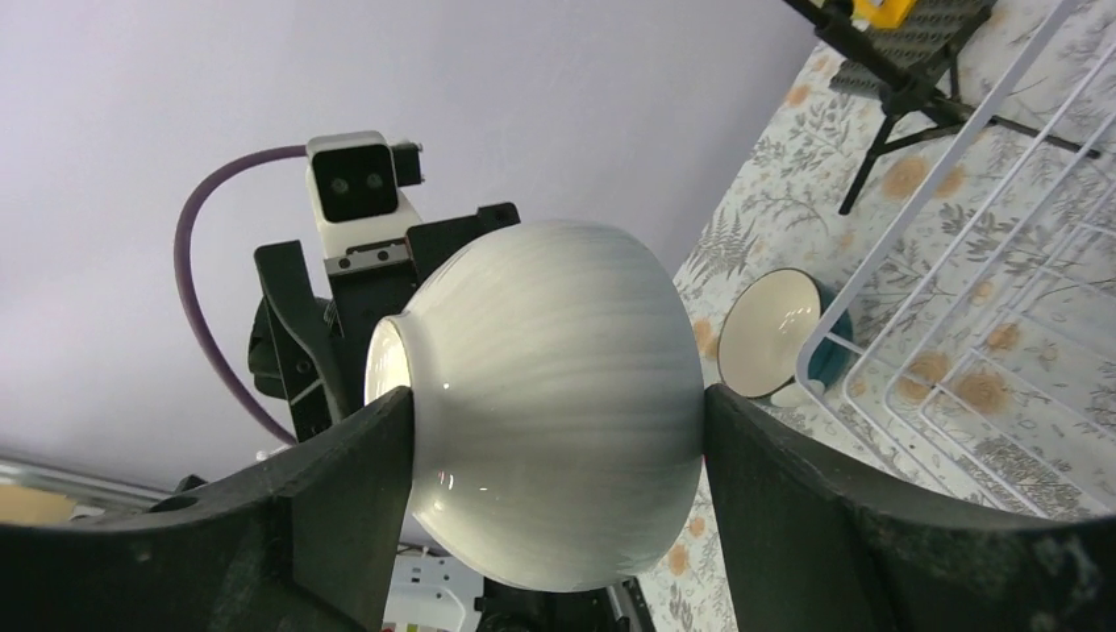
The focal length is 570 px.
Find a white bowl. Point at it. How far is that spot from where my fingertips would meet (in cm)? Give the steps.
Where the fingertips would meet: at (560, 392), depth ≈ 14.9 cm
White bowl: at (536, 345), depth ≈ 12.8 cm
Ahead = object depth - fingertip depth = 12.8 - 14.9 = -2.1 cm
Right of the fingertips ≈ -0.5 cm
Down from the fingertips ≈ -1.3 cm
Distance = √(ahead² + right² + down²) = √((-2.1)² + (-0.5)² + (-1.3)²) = 2.5 cm
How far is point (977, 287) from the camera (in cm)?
38.9
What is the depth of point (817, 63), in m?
0.641
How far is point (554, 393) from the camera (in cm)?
12.5
